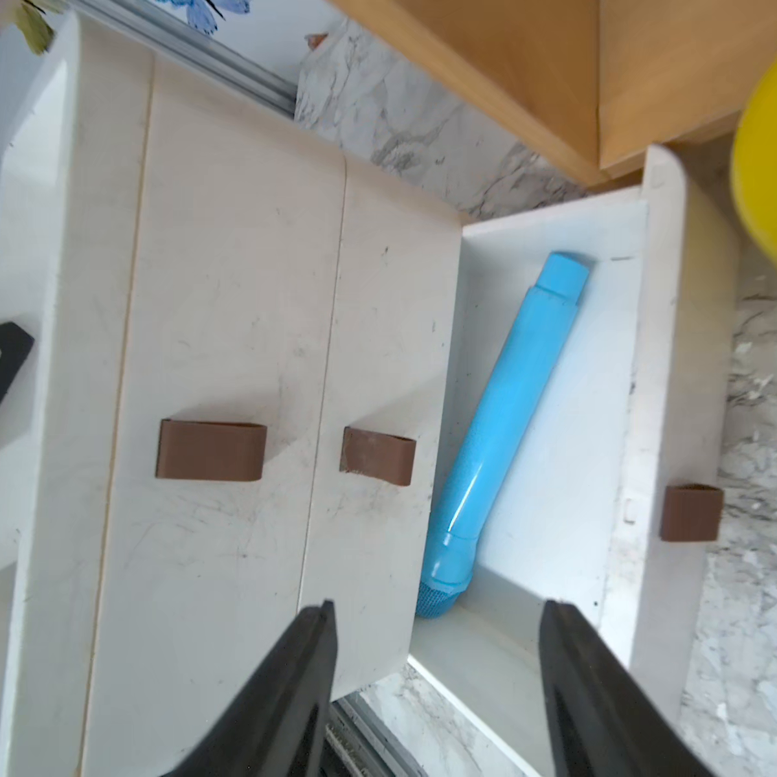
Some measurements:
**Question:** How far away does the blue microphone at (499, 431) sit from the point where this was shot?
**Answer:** 275 mm

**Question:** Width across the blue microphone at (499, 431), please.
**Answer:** 33 mm

